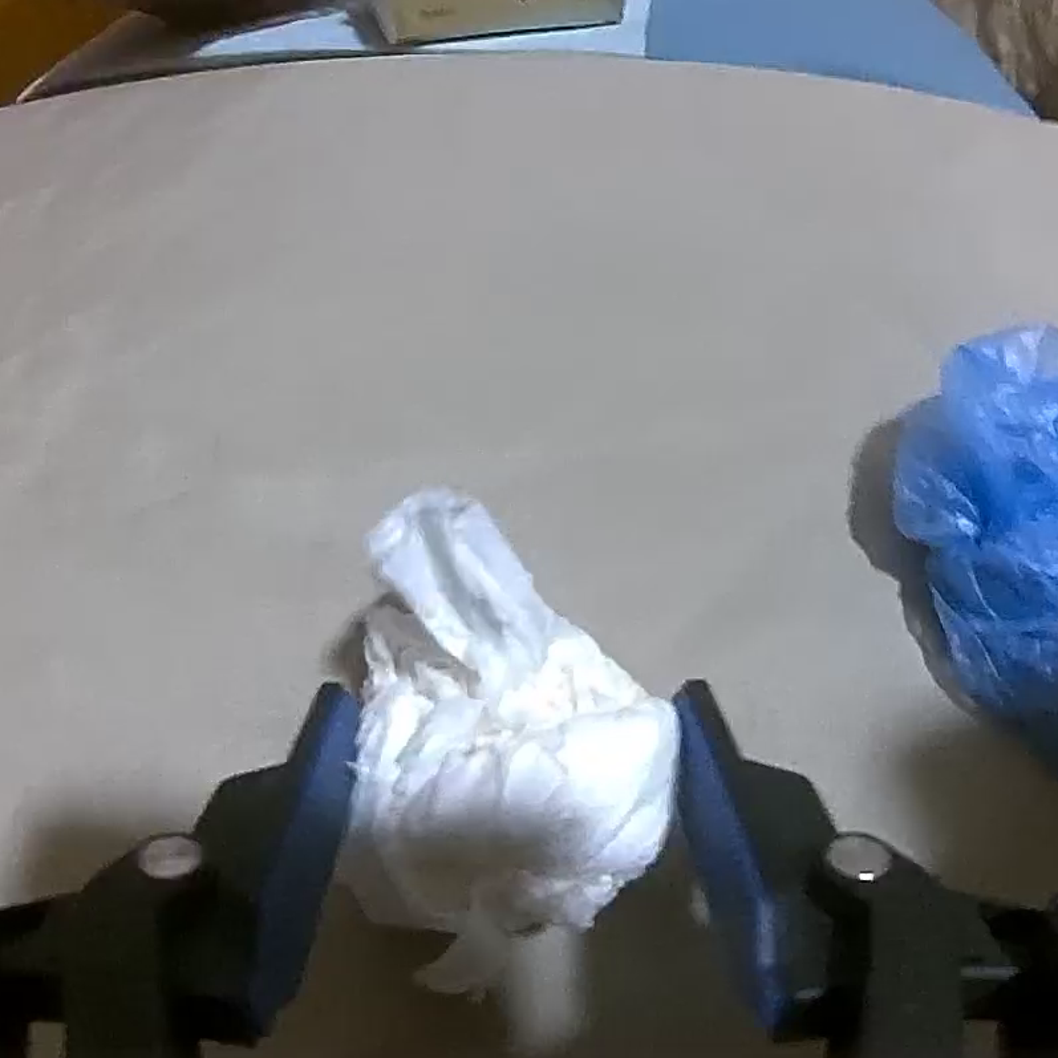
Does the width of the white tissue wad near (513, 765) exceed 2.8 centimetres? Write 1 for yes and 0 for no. 1
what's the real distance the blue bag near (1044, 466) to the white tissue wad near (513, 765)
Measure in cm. The white tissue wad near (513, 765) lies at a distance from the blue bag near (1044, 466) of about 11.0 centimetres.
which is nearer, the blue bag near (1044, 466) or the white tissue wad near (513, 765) Weighing the blue bag near (1044, 466) against the white tissue wad near (513, 765) for camera distance, the nearer is the white tissue wad.
